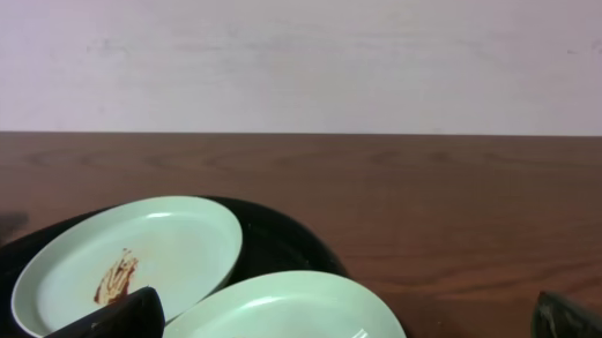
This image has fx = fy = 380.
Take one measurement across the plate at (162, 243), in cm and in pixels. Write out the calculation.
Physical size ≈ 17.9 cm
Edge pixels: (19, 278), (241, 247)
Size in the image = sqrt((241 - 19)^2 + (278 - 247)^2) = 224 px
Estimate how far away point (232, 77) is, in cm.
56.9
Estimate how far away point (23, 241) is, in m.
0.357
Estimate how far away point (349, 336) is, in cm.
23.8
